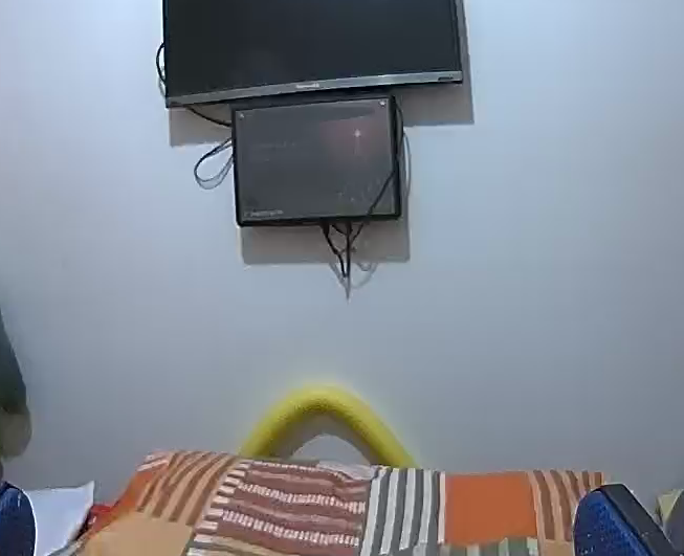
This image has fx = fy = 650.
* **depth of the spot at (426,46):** 56.2 inches
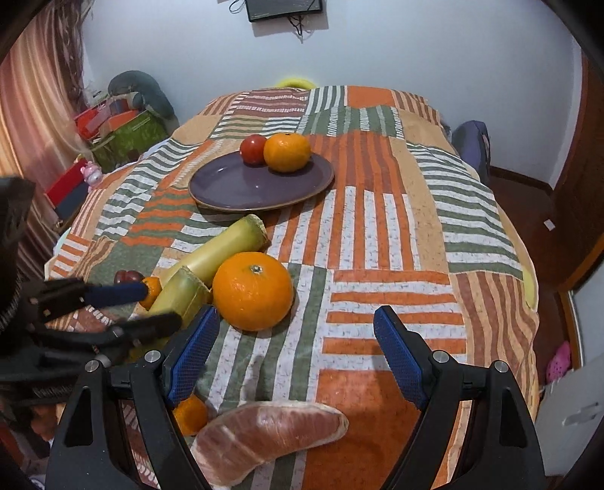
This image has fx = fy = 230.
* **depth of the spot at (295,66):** 39.9 inches
